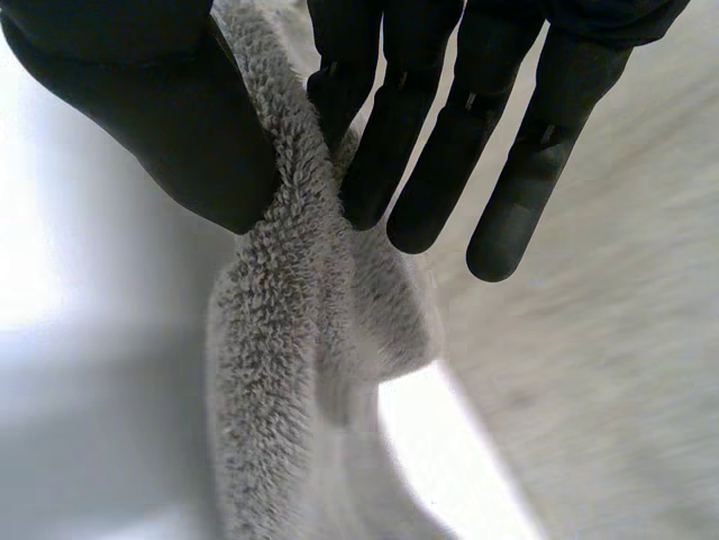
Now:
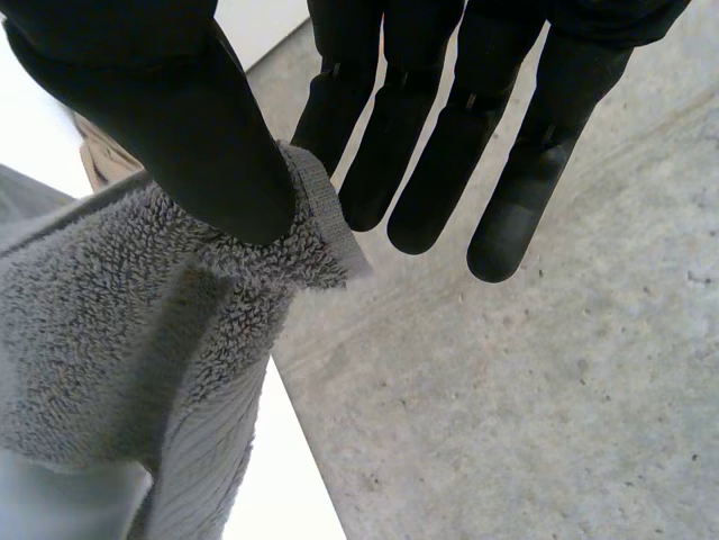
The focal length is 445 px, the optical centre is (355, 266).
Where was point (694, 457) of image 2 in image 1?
out of view
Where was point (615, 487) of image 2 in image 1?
out of view
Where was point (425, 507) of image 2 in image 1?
[594, 418]
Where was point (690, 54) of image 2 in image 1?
out of view
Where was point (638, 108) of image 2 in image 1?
out of view
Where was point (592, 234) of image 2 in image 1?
out of view
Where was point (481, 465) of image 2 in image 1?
[663, 367]
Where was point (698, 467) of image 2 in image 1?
out of view
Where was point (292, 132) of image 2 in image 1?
hidden
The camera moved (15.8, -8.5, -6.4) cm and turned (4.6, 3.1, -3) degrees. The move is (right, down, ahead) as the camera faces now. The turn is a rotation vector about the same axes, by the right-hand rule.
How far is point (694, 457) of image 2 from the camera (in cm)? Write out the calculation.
Match in image 1: out of view, so can't triangulate
Estimated depth ≈ 49.6 cm
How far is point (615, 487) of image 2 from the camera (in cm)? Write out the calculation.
Match in image 1: out of view, so can't triangulate
Estimated depth ≈ 52.2 cm
